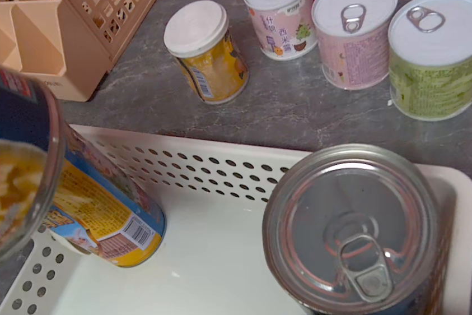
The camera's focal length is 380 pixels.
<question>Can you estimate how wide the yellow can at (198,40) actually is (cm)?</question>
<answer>A grasp on the yellow can at (198,40) requires a jaw opening of about 5.7 cm.</answer>
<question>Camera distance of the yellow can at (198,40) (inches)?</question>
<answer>The distance from the camera to the yellow can at (198,40) is 14.0 in.</answer>
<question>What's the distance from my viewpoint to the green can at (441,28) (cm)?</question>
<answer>The distance from the camera to the green can at (441,28) is 29.4 cm.</answer>
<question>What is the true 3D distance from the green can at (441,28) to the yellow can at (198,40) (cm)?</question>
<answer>The distance separating the green can at (441,28) and the yellow can at (198,40) is roughly 21.1 cm.</answer>
